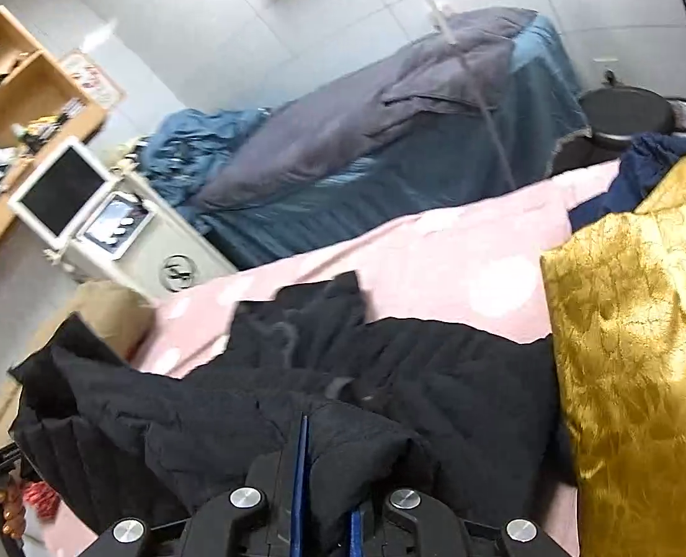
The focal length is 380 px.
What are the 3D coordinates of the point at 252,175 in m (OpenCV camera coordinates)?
(-0.332, -0.394, 1.378)

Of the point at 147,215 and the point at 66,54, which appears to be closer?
the point at 147,215

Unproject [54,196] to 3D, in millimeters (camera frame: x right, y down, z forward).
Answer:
(-1109, -368, 1160)

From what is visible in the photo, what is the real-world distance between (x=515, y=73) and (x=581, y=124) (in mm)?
239

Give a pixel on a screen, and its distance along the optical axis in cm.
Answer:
(66,191), 119.1 cm

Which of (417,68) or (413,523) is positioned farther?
(417,68)

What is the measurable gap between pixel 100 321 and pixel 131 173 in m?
0.788

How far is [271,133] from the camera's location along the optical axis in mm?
1616

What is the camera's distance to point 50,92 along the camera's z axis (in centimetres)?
125.9

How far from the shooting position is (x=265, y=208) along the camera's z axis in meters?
1.478

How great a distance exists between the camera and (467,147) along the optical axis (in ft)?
2.582

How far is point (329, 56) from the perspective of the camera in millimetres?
1592

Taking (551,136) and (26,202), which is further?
(26,202)

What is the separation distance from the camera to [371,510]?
78 mm

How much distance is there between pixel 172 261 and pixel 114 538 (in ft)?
4.564

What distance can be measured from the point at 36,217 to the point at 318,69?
142.8 cm

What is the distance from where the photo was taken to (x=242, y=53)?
181.6cm

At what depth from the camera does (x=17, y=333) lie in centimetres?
128.9

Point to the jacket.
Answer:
(386, 371)
